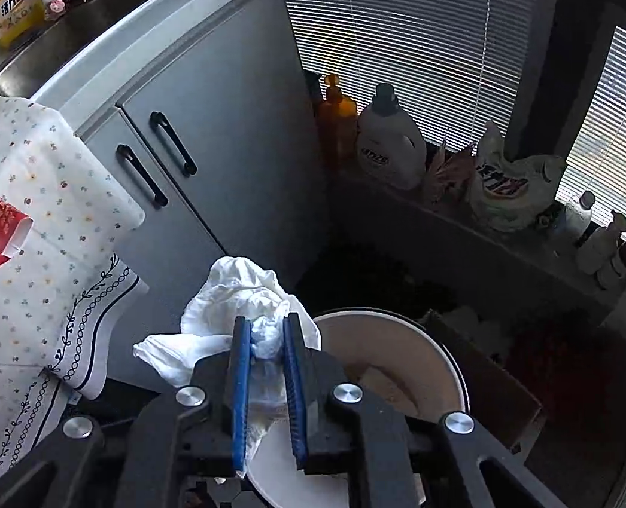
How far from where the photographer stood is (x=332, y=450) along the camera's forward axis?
0.213 feet

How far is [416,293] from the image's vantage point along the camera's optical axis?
42.28 inches

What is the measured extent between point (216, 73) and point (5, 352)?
0.463m

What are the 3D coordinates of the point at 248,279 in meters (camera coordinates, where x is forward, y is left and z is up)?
(0.147, 0.026, -0.011)

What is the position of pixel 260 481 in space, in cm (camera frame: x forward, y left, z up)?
(32.6, 4.6, -23.7)

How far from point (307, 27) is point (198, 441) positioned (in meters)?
0.821

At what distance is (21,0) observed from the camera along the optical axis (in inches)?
17.42

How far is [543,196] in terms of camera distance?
1.916 feet

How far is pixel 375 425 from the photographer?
68 mm

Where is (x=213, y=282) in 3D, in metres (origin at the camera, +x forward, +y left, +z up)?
(0.146, 0.040, -0.012)

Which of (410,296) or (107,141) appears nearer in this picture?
(107,141)

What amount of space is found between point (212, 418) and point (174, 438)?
1.2 centimetres

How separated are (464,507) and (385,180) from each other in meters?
0.818

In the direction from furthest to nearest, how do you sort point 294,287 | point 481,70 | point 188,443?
point 294,287, point 481,70, point 188,443

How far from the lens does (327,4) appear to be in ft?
2.015

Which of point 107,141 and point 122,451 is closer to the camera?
point 122,451

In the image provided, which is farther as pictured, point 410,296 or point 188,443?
point 410,296

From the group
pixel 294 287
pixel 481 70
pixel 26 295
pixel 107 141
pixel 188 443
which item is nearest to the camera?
pixel 188 443

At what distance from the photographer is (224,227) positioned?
64.6 centimetres

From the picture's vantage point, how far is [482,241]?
2.479ft

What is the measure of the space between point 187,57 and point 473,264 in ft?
2.511

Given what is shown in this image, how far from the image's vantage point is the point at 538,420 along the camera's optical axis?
83.5cm

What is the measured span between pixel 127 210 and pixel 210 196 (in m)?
0.200
